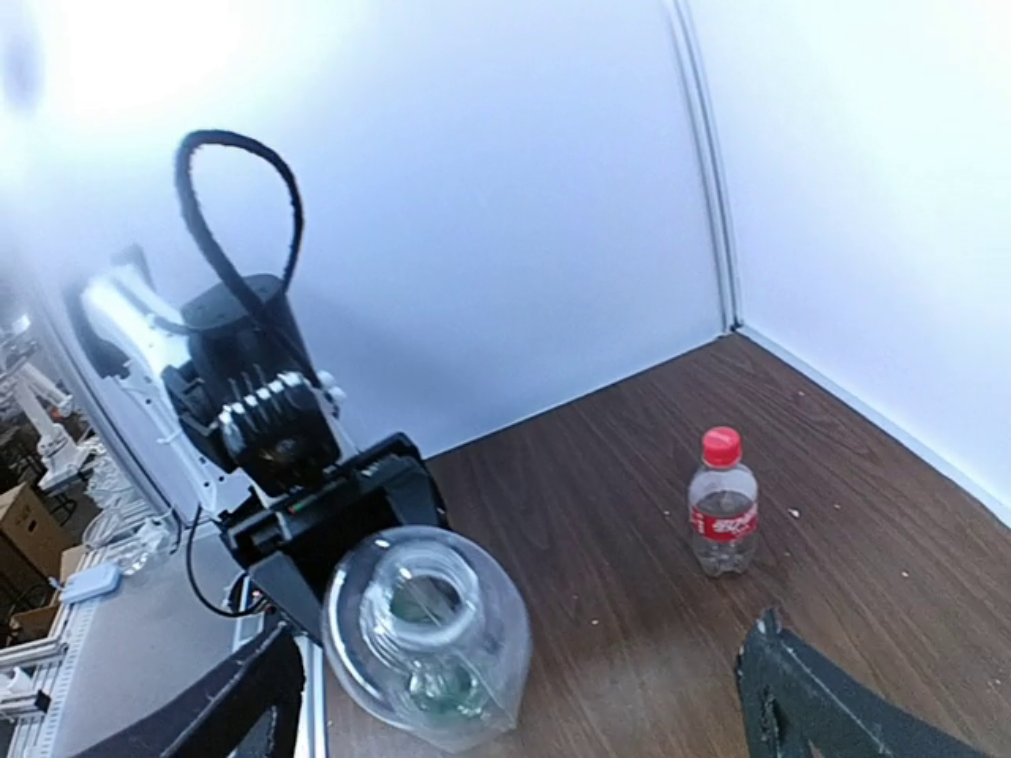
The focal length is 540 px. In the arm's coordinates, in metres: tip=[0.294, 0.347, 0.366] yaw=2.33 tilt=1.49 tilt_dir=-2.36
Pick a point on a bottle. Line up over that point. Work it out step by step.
Bottle: at (724, 488)
Where the gripper would land: below the picture
Gap right in the picture ≈ 0.116 m
Gap up in the picture ≈ 0.261 m
Picture right, in the arm's axes = (cos(yaw), sin(yaw)) = (cos(2.33), sin(2.33)) = (-0.688, 0.725)
Picture up, in the arm's axes = (-sin(yaw), cos(yaw)) = (-0.725, -0.688)
Move = gap right · picture right + gap up · picture up = 0.116 · (-0.688, 0.725) + 0.261 · (-0.725, -0.688) = (-0.269, -0.095) m
Target = tip + move = (0.294, 0.347) + (-0.269, -0.095) = (0.025, 0.252) m
Length of the move = √((-0.269)² + (-0.095)²) = 0.285 m
Lined up before the move (within 0.02 m)? 0.285 ≥ 0.02, so no
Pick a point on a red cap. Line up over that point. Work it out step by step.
Red cap: at (721, 442)
Where the gripper would land: below the picture
Gap right in the picture ≈ 0.117 m
Gap up in the picture ≈ 0.269 m
Picture right, in the arm's axes = (cos(yaw), sin(yaw)) = (cos(2.33), sin(2.33)) = (-0.688, 0.725)
Picture up, in the arm's axes = (-sin(yaw), cos(yaw)) = (-0.725, -0.688)
Move = gap right · picture right + gap up · picture up = 0.117 · (-0.688, 0.725) + 0.269 · (-0.725, -0.688) = (-0.276, -0.100) m
Target = tip + move = (0.294, 0.347) + (-0.276, -0.100) = (0.018, 0.247) m
Length of the move = √((-0.276)² + (-0.100)²) = 0.294 m
Lined up before the move (within 0.02 m)? 0.294 ≥ 0.02, so no
